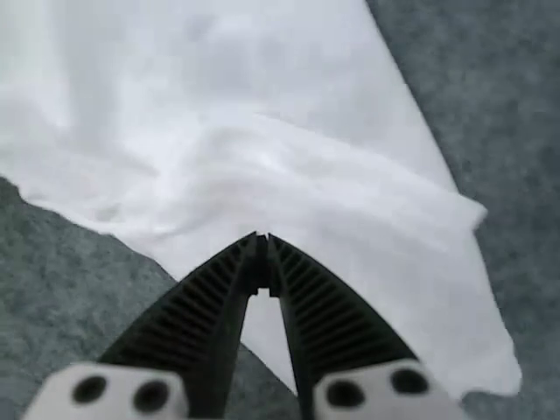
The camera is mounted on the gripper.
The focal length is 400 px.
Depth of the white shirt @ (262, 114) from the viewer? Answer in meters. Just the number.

0.143

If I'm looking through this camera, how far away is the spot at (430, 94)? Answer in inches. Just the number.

5.3

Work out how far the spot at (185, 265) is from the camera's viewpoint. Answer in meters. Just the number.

0.174

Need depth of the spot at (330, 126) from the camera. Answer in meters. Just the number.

0.143

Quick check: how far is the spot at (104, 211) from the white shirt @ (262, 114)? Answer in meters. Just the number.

0.077

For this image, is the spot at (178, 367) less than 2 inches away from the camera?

nope

